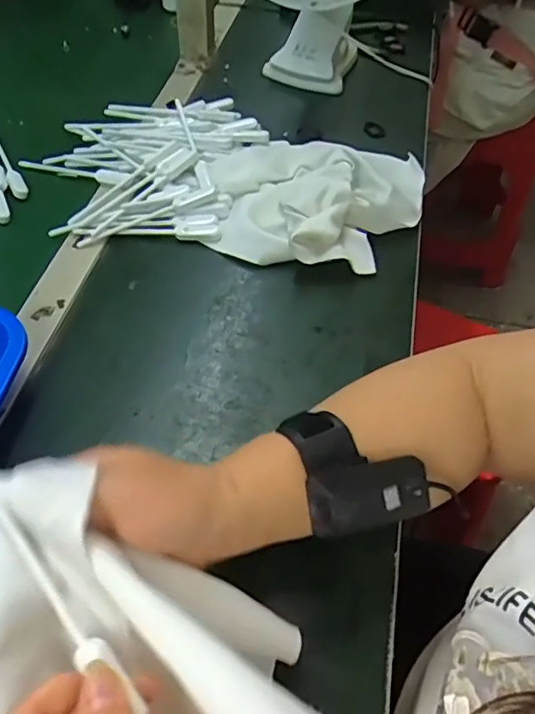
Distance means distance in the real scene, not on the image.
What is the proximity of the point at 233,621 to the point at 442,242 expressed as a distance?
1365mm

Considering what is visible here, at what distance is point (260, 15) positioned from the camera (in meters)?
0.835

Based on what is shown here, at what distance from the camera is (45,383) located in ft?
1.400

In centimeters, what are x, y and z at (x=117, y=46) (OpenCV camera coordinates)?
(-21.7, -44.8, 79.0)

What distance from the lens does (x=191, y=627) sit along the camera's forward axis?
255mm

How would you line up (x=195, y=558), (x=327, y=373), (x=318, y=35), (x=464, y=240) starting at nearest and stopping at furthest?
(x=195, y=558)
(x=327, y=373)
(x=318, y=35)
(x=464, y=240)

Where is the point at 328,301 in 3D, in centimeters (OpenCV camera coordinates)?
(5.5, -5.0, 49.8)

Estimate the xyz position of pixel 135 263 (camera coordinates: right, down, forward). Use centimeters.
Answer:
(-12.6, -8.9, 51.9)

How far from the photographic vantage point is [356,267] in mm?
510

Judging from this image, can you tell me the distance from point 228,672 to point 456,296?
1.415m

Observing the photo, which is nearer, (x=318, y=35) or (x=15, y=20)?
(x=318, y=35)

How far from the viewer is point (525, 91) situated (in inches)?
42.63

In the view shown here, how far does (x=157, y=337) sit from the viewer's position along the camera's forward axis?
1.533ft

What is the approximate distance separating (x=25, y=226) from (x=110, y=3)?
0.509 meters

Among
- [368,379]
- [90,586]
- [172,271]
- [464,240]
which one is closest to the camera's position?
[90,586]

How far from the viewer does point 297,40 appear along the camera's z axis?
0.694 meters

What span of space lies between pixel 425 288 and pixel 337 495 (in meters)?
1.308

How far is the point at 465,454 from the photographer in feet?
1.145

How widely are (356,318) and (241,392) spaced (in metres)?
0.128

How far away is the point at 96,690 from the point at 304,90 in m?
0.705

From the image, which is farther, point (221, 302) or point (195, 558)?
point (221, 302)

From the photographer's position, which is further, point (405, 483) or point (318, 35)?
point (318, 35)

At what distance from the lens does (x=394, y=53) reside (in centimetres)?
76.4
